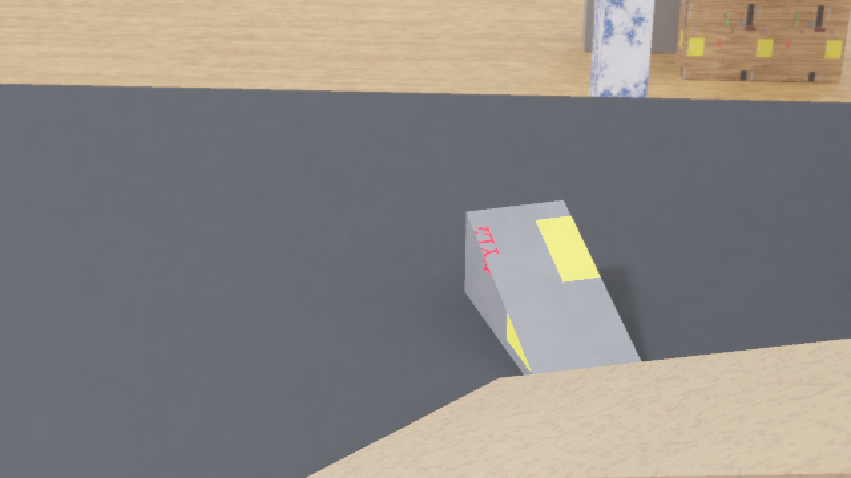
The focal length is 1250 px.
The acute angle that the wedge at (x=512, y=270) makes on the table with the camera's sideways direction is 73 degrees.
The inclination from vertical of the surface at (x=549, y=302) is 68 degrees.
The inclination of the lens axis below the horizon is 25 degrees.
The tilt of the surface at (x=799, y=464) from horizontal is 28 degrees.
